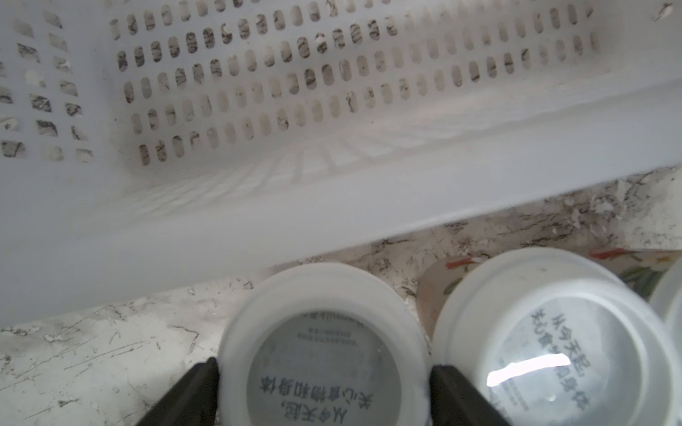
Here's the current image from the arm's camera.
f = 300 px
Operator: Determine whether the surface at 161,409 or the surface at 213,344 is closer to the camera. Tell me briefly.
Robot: That's the surface at 161,409.
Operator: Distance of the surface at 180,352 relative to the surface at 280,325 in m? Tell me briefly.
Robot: My estimate is 0.104 m.
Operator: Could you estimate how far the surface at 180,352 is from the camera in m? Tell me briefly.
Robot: About 0.163 m.
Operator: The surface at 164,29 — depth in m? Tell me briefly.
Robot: Looks like 0.151 m.
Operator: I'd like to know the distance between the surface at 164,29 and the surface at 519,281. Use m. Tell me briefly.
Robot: Roughly 0.193 m.
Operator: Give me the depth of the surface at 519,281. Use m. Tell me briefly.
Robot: I'd estimate 0.097 m.
